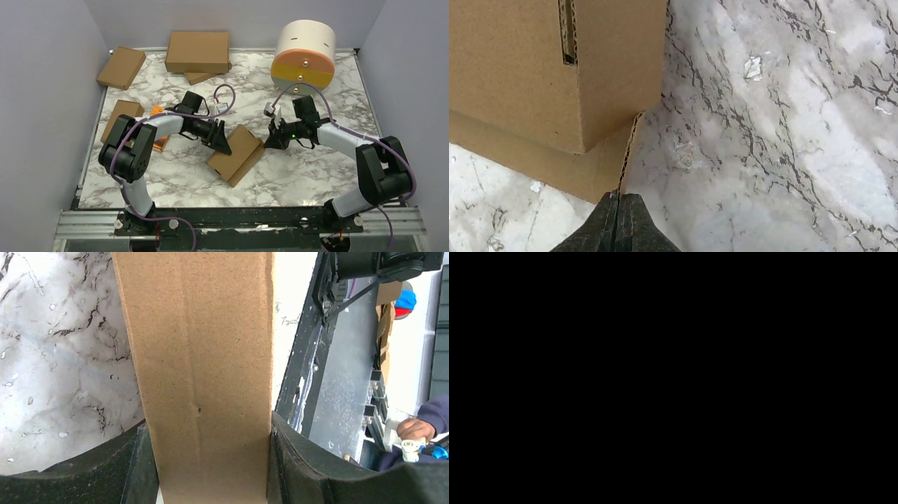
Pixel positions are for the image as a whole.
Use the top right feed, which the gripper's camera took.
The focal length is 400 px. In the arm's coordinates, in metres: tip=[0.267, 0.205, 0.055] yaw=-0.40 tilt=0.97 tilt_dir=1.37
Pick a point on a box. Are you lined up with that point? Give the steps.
Box: pixel (467, 10)
Spot straight below the gripper: (648, 194)
Gap right in the image: about -0.037 m
Gap up in the image: about 0.062 m
Image right, in the arm's axes = (cos(yaw), sin(yaw)) = (cos(-0.40), sin(-0.40)) = (0.921, -0.389)
Image up, in the arm's axes = (-sin(yaw), cos(yaw)) = (0.389, 0.921)
Move = gap right * image right + gap up * image up = -0.037 * (0.921, -0.389) + 0.062 * (0.389, 0.921) = (-0.010, 0.071) m
New position = tip + move = (0.267, 0.205) + (-0.010, 0.071) = (0.257, 0.276) m
Distance to move = sqrt((-0.010)^2 + 0.071^2) = 0.072 m
Lined up (within 0.02 m)? 0.072 >= 0.02, so no
